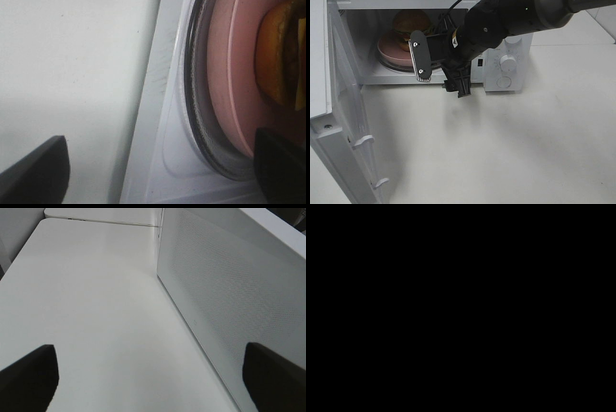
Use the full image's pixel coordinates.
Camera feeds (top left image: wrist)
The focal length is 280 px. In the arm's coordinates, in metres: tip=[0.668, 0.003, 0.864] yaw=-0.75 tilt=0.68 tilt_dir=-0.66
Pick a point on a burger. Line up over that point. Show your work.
Burger: pixel (285, 59)
Spot straight below the gripper: (51, 79)
Gap right in the image: about 0.169 m
Gap up in the image: about 0.008 m
Image right, in the arm's axes = (cos(yaw), sin(yaw)) = (cos(-0.75), sin(-0.75)) = (0.732, -0.682)
Image up, in the arm's axes = (-sin(yaw), cos(yaw)) = (0.682, 0.732)
Move = gap right * image right + gap up * image up = 0.169 * (0.732, -0.682) + 0.008 * (0.682, 0.732) = (0.129, -0.109) m
New position = tip + move = (0.668, 0.003) + (0.129, -0.109) = (0.797, -0.106) m
Length of the move = sqrt(0.129^2 + (-0.109)^2) = 0.169 m
Lined up before moving (within 0.02 m)? 0.169 >= 0.02, so no
